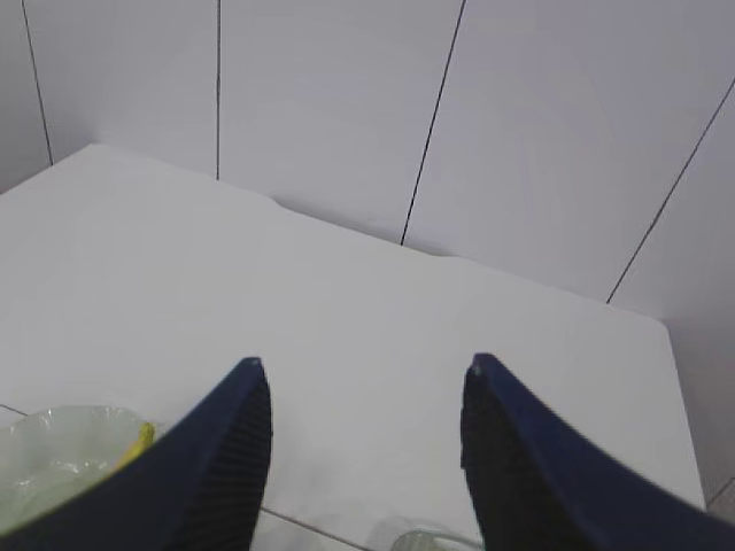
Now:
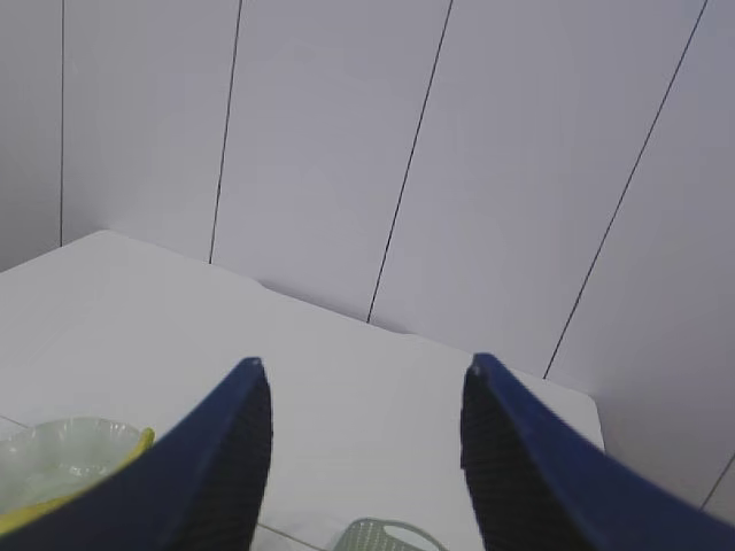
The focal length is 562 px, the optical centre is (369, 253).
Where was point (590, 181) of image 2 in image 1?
[692, 67]
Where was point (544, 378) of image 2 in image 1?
[608, 302]
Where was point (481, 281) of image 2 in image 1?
[538, 196]
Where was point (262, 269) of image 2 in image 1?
[275, 185]
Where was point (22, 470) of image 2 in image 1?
[6, 474]
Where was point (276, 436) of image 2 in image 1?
[302, 401]
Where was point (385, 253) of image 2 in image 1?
[419, 165]
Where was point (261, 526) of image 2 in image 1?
[286, 520]
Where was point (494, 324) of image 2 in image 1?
[551, 244]
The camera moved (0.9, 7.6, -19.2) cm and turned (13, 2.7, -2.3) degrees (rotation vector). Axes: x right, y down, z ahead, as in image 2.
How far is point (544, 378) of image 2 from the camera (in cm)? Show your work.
In image 1: (608, 302)
Lens distortion: small
Without the rotation = (608, 302) rotated by (-13, -2.7, 2.3) degrees = (583, 443)
Shift in y = 443 - 378 = 65 px
Pixels from centre = 443 - 253 = 190 px
Depth = (focal length * move down - pixels from centre * move ahead) / shift = (562 * 7.6 - 190 * (-19.2)) / 65 = (4271.2 - (-3648)) / 65 = 7919.2 / 65 = 121.8 cm
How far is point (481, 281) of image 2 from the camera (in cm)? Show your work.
In image 1: (538, 196)
Lens distortion: small
Without the rotation = (538, 196) rotated by (-13, -2.7, 2.3) degrees = (510, 330)
Shift in y = 330 - 281 = 49 px
Pixels from centre = 330 - 253 = 77 px
Depth = (focal length * move down - pixels from centre * move ahead) / shift = (562 * 7.6 - 77 * (-19.2)) / 49 = (4271.2 - (-1478.4)) / 49 = 5749.6 / 49 = 117.3 cm
